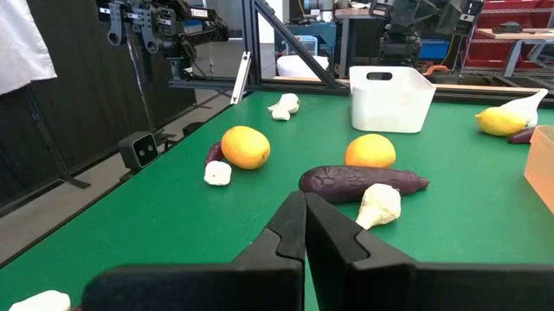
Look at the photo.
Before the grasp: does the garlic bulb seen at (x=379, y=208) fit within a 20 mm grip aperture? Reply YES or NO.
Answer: NO.
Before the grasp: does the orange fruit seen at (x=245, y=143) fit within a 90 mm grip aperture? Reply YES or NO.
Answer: YES.
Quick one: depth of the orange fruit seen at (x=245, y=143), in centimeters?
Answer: The depth is 38.0 cm.
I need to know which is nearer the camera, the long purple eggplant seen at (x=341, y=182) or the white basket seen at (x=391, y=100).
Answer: The closer one is the long purple eggplant.
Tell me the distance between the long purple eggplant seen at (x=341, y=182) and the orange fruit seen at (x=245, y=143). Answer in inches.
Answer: About 5.5 in, straight-line.
